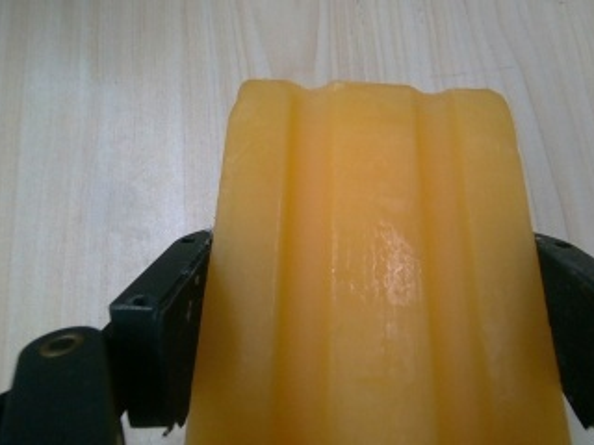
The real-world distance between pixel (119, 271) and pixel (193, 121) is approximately 84 mm.
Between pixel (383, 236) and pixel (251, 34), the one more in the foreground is pixel (383, 236).
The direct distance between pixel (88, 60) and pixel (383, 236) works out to 218 mm.
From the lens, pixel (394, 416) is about 70 mm away.
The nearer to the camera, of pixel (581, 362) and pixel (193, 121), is pixel (581, 362).
